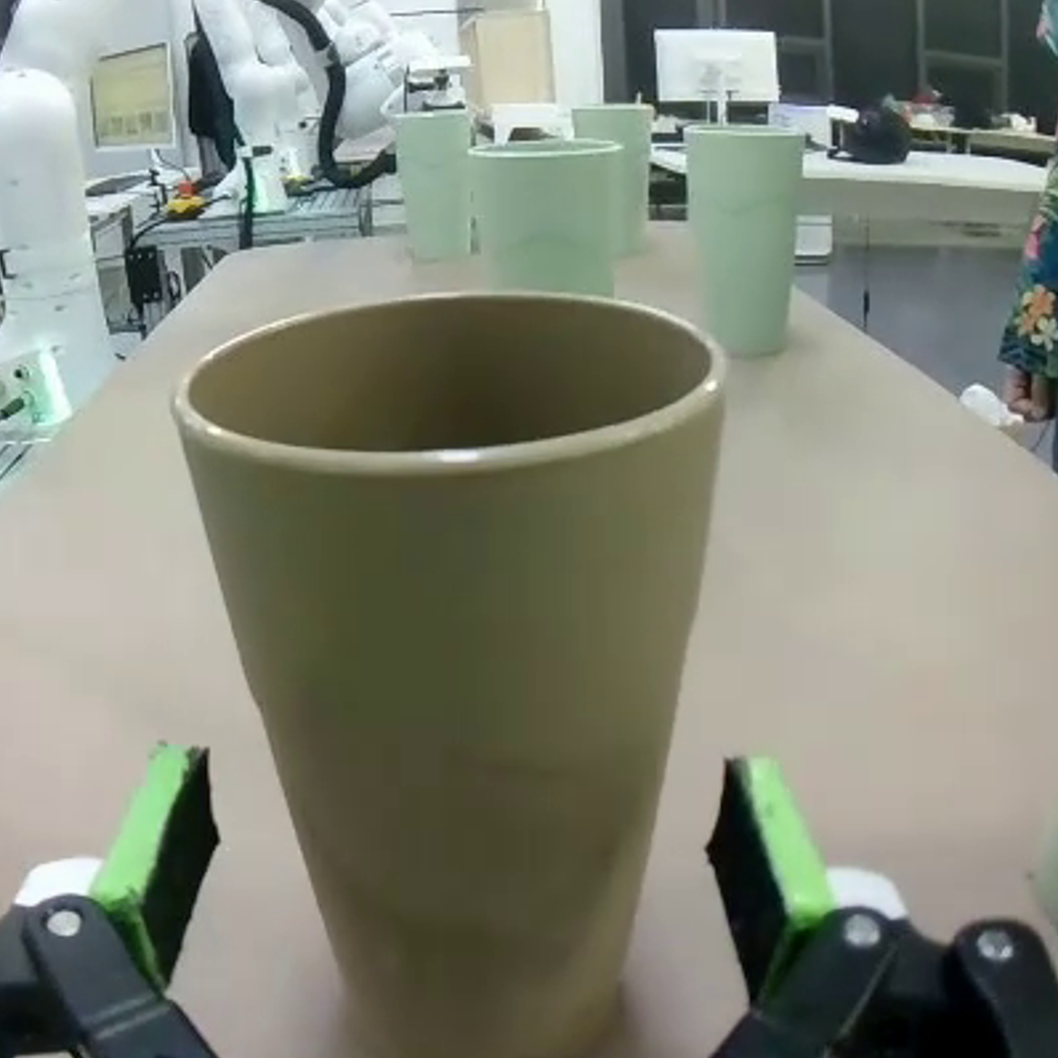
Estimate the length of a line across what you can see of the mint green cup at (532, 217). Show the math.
Actual size ≈ 7.6 cm
Endpoints: (477, 217), (615, 217)
Size in the image = 615 - 477 = 138 px
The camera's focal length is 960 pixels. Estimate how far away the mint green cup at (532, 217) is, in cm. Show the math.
Distance = focal length * actual size / size in the image = 960 * 7.6 / 138 = 52.9 cm
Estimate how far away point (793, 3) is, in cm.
535.9
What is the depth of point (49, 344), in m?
1.01
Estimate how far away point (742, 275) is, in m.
0.63
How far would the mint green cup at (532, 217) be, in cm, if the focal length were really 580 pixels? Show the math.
Distance = focal length * actual size / size in the image = 580 * 7.6 / 138 = 31.9 cm
